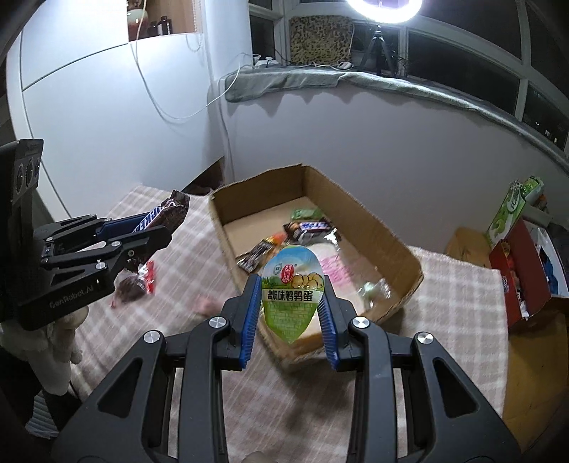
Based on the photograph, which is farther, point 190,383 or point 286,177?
point 286,177

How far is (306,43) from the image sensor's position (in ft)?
3.066

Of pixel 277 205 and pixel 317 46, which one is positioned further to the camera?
pixel 317 46

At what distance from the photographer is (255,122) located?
27.73 inches

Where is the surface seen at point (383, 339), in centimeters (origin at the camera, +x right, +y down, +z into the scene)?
(3.4, 4.0, 6.4)

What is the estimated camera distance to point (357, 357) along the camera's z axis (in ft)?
0.203

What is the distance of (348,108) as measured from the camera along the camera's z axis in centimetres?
56.1

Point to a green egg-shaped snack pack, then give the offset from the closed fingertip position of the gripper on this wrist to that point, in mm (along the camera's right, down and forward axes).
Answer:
[292,292], offset (2, -4, -28)

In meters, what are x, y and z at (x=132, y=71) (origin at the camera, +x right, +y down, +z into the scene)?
(-0.394, -0.396, 0.353)

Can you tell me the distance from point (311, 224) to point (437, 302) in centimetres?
20.1

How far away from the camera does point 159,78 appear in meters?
0.445

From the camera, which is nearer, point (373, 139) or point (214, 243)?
point (214, 243)

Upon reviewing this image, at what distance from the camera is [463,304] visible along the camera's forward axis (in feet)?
0.682

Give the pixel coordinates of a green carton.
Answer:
(506, 214)

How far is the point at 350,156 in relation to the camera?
0.657 meters

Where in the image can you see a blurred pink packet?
[206, 306]

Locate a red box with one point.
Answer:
(526,274)

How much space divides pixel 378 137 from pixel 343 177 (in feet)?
0.620

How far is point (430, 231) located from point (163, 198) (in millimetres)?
862

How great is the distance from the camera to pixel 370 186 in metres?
0.693

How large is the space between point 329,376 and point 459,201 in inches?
28.26
